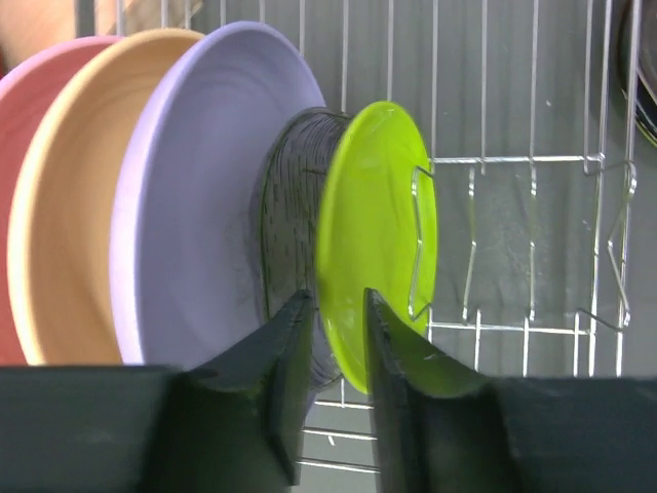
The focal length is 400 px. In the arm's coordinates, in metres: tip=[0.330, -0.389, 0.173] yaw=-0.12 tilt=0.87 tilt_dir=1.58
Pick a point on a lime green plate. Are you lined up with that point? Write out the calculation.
Lime green plate: at (375, 227)
Going straight down, the gripper lands at: (339, 295)
Offset right in the picture ≈ 0.012 m
Offset up in the picture ≈ 0.027 m
Picture right, in the arm's axes = (cos(yaw), sin(yaw)) = (cos(-0.12), sin(-0.12)) = (0.993, -0.120)
Picture up, in the arm's axes = (-sin(yaw), cos(yaw)) = (0.120, 0.993)
Move = offset right × picture right + offset up × picture up = 0.012 × (0.993, -0.120) + 0.027 × (0.120, 0.993) = (0.015, 0.025) m
Goal = tip + move = (0.330, -0.389) + (0.015, 0.025) = (0.345, -0.364) m
Length of the move = √(0.015² + 0.025²) = 0.029 m
Lined up (within 0.02 m)? 0.029 ≥ 0.02, so no
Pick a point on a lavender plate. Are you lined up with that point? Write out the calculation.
Lavender plate: at (206, 196)
Going straight down, the gripper lands at: (339, 295)
Offset right in the picture ≈ -0.044 m
Offset up in the picture ≈ 0.037 m
Picture right, in the arm's axes = (cos(yaw), sin(yaw)) = (cos(-0.12), sin(-0.12)) = (0.993, -0.120)
Picture up, in the arm's axes = (-sin(yaw), cos(yaw)) = (0.120, 0.993)
Move = offset right × picture right + offset up × picture up = -0.044 × (0.993, -0.120) + 0.037 × (0.120, 0.993) = (-0.039, 0.042) m
Goal = tip + move = (0.330, -0.389) + (-0.039, 0.042) = (0.291, -0.347) m
Length of the move = √((-0.039)² + 0.042²) = 0.057 m
Lined up (within 0.02 m)? 0.057 ≥ 0.02, so no
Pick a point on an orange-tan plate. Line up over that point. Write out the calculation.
Orange-tan plate: at (83, 205)
Going straight down, the gripper lands at: (339, 295)
Offset right in the picture ≈ -0.080 m
Offset up in the picture ≈ 0.034 m
Picture right, in the arm's axes = (cos(yaw), sin(yaw)) = (cos(-0.12), sin(-0.12)) = (0.993, -0.120)
Picture up, in the arm's axes = (-sin(yaw), cos(yaw)) = (0.120, 0.993)
Move = offset right × picture right + offset up × picture up = -0.080 × (0.993, -0.120) + 0.034 × (0.120, 0.993) = (-0.075, 0.043) m
Goal = tip + move = (0.330, -0.389) + (-0.075, 0.043) = (0.255, -0.346) m
Length of the move = √((-0.075)² + 0.043²) = 0.086 m
Lined up before the move (within 0.02 m)? 0.086 ≥ 0.02, so no
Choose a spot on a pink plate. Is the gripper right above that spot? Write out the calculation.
Pink plate: at (12, 131)
Going straight down, the gripper lands at: (339, 295)
Offset right in the picture ≈ -0.104 m
Offset up in the picture ≈ 0.058 m
Picture right, in the arm's axes = (cos(yaw), sin(yaw)) = (cos(-0.12), sin(-0.12)) = (0.993, -0.120)
Picture up, in the arm's axes = (-sin(yaw), cos(yaw)) = (0.120, 0.993)
Move = offset right × picture right + offset up × picture up = -0.104 × (0.993, -0.120) + 0.058 × (0.120, 0.993) = (-0.096, 0.070) m
Goal = tip + move = (0.330, -0.389) + (-0.096, 0.070) = (0.234, -0.319) m
Length of the move = √((-0.096)² + 0.070²) = 0.119 m
Lined up (within 0.02 m)? 0.119 ≥ 0.02, so no
